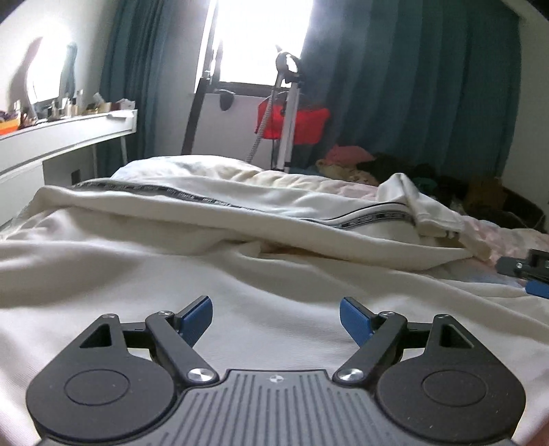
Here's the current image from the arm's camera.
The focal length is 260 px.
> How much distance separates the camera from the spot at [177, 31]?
Looks like 1.26 m.
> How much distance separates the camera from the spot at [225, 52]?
Looks like 1.43 m.
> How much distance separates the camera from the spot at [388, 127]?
Looks like 1.41 m.
